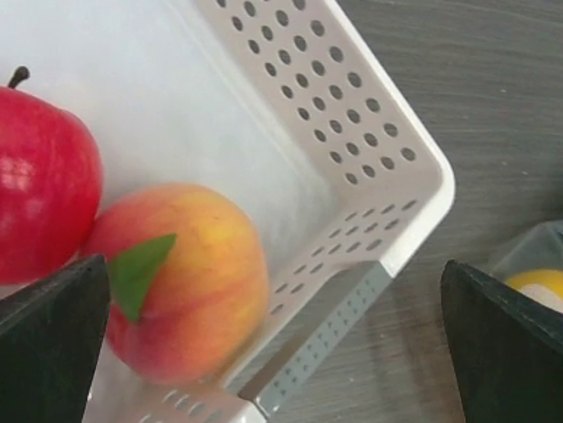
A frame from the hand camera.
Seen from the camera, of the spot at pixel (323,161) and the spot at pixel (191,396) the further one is the spot at pixel (323,161).
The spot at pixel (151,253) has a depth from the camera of 8 in.
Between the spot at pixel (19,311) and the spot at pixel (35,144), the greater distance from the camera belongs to the spot at pixel (35,144).
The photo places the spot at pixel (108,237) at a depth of 8 in.
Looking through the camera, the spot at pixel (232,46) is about 12 in away.
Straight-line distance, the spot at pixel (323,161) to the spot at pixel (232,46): 3 in.
